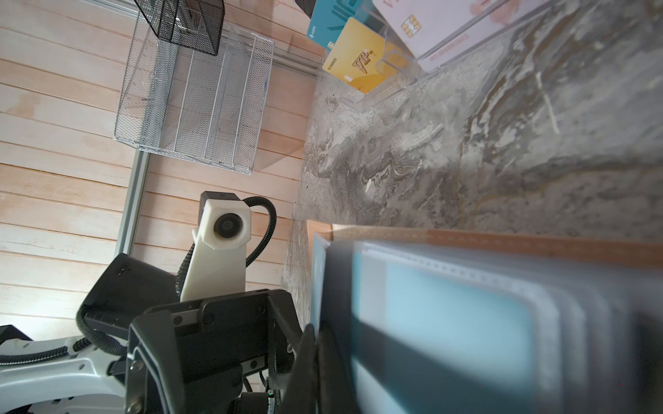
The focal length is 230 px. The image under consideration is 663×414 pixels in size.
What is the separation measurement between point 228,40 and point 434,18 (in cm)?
64.3

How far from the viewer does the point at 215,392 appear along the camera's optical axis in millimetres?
164

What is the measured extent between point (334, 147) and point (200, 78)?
454 mm

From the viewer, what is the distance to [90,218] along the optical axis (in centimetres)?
62.3

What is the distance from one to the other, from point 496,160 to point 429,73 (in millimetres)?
83

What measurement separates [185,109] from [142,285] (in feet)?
1.65

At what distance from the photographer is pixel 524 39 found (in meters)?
0.10

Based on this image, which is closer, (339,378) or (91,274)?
(339,378)

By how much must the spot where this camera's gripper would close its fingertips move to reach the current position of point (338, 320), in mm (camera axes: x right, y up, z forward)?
(11, 4, 4)

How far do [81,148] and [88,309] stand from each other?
639mm

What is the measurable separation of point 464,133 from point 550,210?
5.4 centimetres

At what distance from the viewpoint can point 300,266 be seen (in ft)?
1.46

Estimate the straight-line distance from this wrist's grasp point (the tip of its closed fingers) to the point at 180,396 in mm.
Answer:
67

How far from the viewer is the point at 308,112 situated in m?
0.76

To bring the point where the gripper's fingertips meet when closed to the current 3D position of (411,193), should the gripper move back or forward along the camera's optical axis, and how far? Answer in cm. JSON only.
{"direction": "forward", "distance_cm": 5.7}

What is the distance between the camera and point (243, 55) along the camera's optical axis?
620 millimetres

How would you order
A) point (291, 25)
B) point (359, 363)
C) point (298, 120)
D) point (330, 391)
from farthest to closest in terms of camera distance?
point (298, 120) > point (291, 25) > point (359, 363) > point (330, 391)

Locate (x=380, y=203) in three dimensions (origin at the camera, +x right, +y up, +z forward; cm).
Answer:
(5.2, -0.1, 18.8)

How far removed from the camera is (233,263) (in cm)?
19.4

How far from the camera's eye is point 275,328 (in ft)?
0.59

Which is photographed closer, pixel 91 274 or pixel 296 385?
pixel 296 385

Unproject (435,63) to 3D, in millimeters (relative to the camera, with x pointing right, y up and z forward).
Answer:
(74, 80, 141)

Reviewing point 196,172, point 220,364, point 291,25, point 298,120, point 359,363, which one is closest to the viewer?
point 359,363

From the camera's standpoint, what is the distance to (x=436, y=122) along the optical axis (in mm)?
139

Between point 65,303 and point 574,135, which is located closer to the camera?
point 574,135

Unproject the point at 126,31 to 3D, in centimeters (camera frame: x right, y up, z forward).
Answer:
(-51.2, 43.5, 62.7)

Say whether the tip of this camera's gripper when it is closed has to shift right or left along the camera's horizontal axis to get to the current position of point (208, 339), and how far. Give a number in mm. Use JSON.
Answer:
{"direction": "left", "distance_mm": 77}
